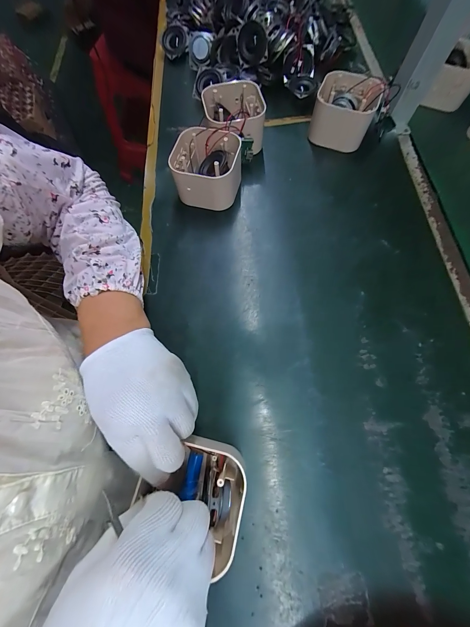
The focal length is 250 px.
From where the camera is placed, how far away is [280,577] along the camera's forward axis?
0.233m

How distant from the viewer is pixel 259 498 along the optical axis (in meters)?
0.254

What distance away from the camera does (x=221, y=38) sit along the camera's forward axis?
457mm

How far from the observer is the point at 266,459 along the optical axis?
266 mm

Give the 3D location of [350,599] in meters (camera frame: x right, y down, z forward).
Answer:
(0.103, 0.254, 0.225)

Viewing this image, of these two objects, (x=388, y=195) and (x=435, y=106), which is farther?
(x=435, y=106)

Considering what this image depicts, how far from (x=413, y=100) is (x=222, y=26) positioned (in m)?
0.369

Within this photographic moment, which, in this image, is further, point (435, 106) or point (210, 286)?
point (435, 106)

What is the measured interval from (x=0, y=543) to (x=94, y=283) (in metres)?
0.191

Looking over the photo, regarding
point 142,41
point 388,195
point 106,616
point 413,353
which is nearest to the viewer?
point 106,616

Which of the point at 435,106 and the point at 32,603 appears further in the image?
the point at 435,106

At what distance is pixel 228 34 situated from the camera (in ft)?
1.507

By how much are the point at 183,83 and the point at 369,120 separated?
14.68 inches

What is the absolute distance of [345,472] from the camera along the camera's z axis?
259mm

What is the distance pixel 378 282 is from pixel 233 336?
7.88 inches

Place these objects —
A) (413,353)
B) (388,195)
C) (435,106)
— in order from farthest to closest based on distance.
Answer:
1. (435,106)
2. (388,195)
3. (413,353)

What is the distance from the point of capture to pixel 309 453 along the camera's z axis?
0.878 ft

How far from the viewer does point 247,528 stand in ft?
0.806

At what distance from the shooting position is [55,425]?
187 mm

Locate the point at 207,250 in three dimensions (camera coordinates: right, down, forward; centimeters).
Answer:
(-4.0, -9.1, 36.6)

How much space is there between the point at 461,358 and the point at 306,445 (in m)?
0.205

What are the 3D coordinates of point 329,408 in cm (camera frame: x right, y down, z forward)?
(10.5, 10.5, 28.1)

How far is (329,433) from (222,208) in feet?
1.063
